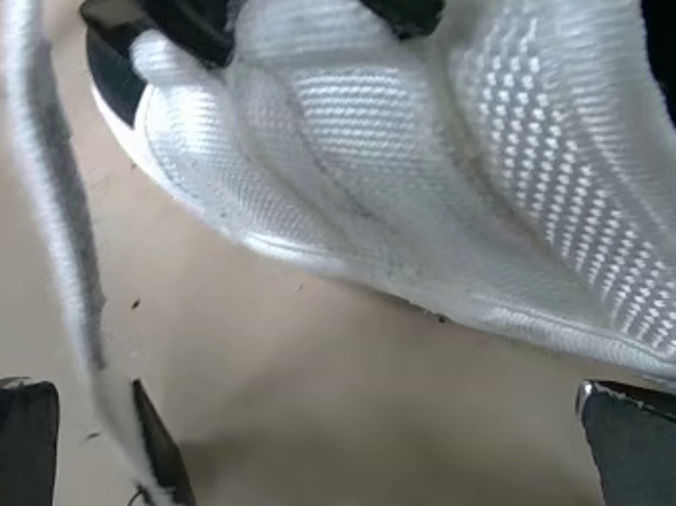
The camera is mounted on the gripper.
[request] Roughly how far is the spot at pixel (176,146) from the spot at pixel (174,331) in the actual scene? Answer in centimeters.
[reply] Approx. 3.4 centimeters.
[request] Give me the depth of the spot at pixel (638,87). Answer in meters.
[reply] Approx. 0.071 meters.
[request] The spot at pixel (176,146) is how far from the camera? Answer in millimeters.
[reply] Approx. 129 millimeters.
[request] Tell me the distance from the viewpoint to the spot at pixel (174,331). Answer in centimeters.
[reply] Approx. 14.1 centimeters.
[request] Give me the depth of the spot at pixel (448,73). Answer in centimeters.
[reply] Approx. 7.8 centimeters.
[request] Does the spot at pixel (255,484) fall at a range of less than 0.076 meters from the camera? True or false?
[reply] False.
